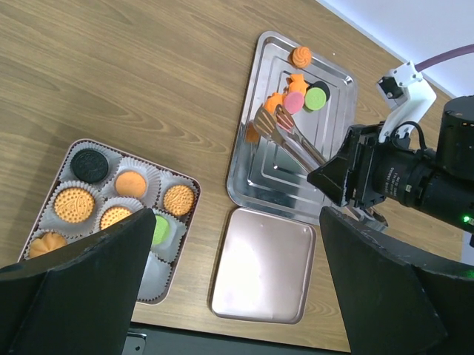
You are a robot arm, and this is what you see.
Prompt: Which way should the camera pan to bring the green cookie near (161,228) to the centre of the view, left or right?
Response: Left

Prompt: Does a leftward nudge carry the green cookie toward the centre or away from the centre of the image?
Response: Away from the centre

